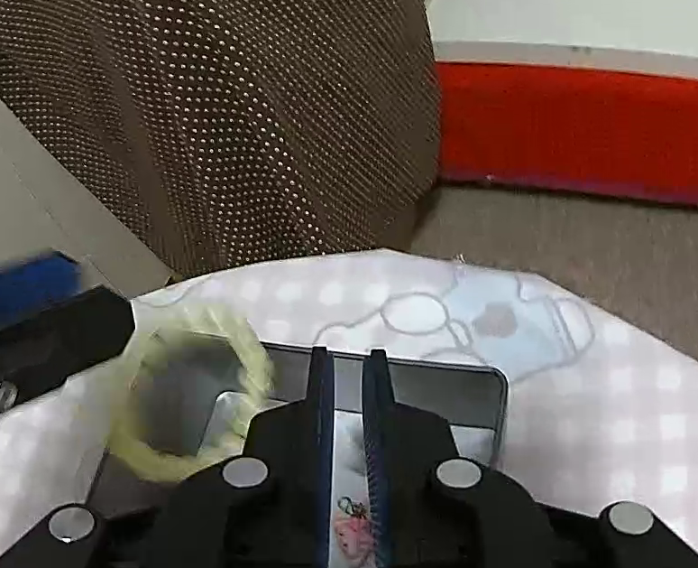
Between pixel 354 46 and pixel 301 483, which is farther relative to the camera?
pixel 354 46

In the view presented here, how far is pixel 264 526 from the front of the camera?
7.7 cm

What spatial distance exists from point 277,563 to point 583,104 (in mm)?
982

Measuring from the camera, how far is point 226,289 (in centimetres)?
31.6

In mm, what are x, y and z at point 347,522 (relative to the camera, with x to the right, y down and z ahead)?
(0, 104, 227)

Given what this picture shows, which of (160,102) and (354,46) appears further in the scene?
(354,46)

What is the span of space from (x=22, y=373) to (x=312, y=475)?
2.61 inches

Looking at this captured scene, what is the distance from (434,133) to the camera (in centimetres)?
98.1

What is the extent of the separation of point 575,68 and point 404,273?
771 mm

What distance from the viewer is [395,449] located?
9.2 centimetres

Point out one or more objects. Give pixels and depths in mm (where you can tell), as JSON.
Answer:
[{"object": "red bench", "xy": [603, 135], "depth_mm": 924}, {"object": "pink checked cloth", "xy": [639, 434], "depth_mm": 214}, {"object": "grey tray", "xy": [482, 394], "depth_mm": 181}, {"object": "pale yellow bracelet", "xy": [193, 403]}, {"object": "brown dotted cover", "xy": [197, 18], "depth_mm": 483}]

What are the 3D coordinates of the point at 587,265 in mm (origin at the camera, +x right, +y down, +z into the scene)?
(474, -30, 1039)

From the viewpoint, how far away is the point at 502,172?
1092mm

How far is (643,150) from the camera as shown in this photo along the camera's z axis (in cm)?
91.6

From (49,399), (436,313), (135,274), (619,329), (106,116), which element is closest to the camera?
(619,329)

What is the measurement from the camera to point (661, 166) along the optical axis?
929 mm

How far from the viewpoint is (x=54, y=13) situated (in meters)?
0.541

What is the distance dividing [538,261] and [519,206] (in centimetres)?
14.6
